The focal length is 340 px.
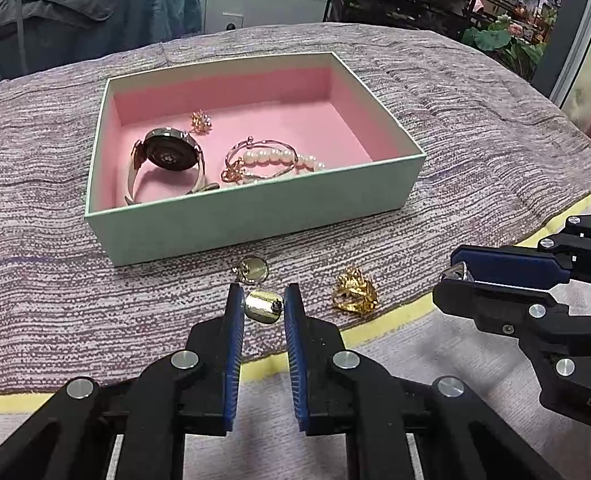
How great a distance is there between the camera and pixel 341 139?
271 millimetres

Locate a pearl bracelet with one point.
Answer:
(274, 160)

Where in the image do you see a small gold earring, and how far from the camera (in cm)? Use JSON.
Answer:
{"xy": [200, 121], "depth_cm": 25.4}

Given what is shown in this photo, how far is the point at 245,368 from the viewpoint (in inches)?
6.31

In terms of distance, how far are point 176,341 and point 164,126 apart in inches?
7.20

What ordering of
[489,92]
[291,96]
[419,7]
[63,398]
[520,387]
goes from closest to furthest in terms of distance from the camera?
[63,398] < [520,387] < [291,96] < [489,92] < [419,7]

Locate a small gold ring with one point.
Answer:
(252, 269)

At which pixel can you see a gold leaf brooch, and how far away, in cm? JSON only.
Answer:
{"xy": [355, 291], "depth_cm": 18.9}

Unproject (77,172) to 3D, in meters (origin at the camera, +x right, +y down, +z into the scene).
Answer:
(-0.164, -0.048, 0.219)

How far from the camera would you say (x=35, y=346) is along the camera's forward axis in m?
0.14

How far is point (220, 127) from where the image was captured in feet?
0.87

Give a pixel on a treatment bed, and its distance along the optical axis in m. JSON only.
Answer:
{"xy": [39, 6], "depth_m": 0.460}

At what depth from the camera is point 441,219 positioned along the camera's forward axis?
0.755 feet

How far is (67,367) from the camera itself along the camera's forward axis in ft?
0.46

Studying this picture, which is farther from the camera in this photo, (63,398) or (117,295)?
(117,295)

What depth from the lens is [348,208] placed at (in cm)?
21.0

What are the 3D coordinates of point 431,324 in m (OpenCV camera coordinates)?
(0.078, 0.049, 0.182)

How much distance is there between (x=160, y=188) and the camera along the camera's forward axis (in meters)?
0.22

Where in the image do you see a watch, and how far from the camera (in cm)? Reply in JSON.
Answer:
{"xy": [165, 163], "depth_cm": 22.1}

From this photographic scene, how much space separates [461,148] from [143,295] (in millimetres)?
282

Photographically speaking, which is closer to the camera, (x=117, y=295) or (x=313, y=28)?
(x=117, y=295)

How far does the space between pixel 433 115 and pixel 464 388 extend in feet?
1.02

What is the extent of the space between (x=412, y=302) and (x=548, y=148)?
1.210ft
